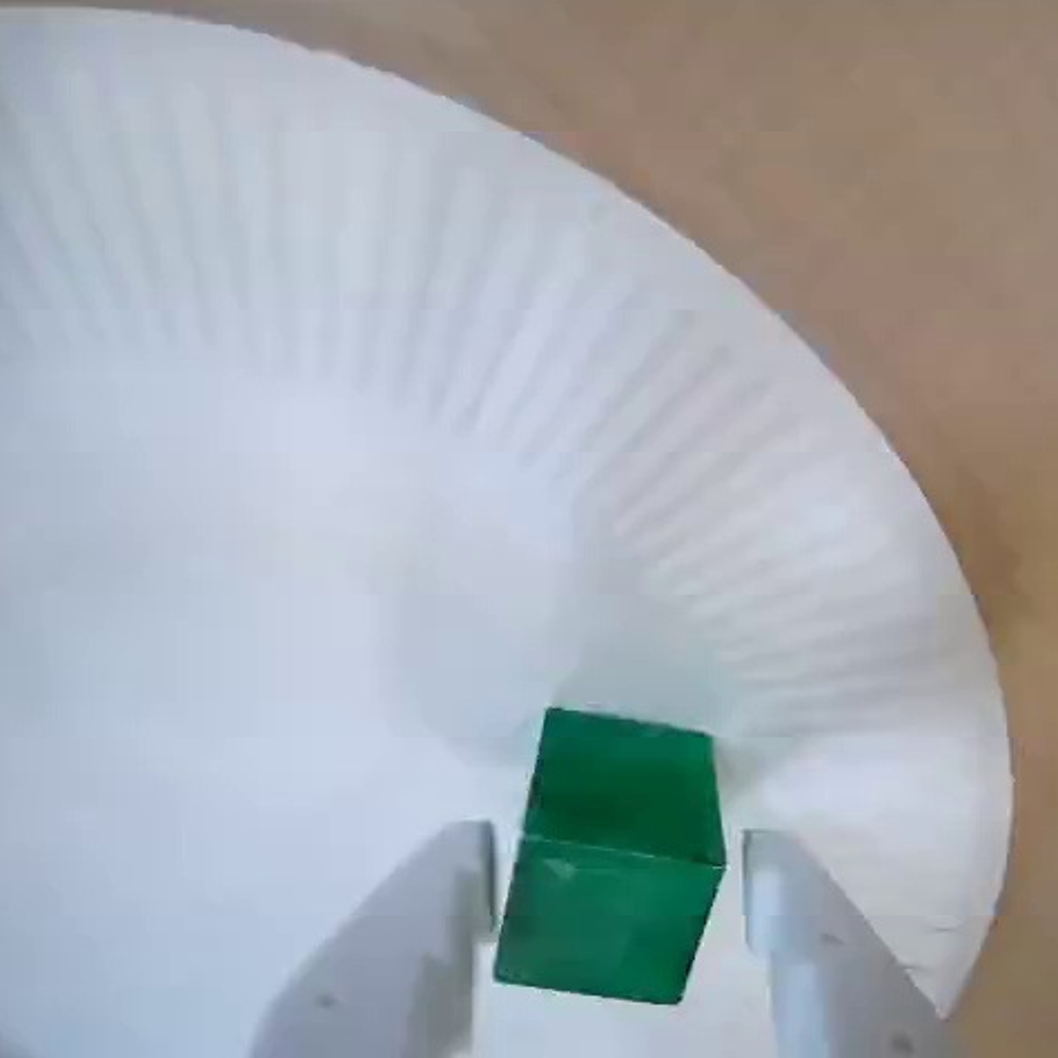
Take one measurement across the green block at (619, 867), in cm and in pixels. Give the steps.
Physical size ≈ 3.7 cm
Edges: (593, 994), (649, 722)
Size in the image = √((649 − 593)² + (994 − 722)²) = 278 px
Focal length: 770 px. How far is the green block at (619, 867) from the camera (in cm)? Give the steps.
Depth = focal length × physical size ÷ size in the image = 770 × 3.7 ÷ 278 = 10.2 cm
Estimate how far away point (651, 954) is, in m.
0.103
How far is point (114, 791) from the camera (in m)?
0.117
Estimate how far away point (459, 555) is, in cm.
10.2
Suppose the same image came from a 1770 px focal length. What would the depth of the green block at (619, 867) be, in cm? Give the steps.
Depth = focal length × physical size ÷ size in the image = 1770 × 3.7 ÷ 278 = 23.6 cm
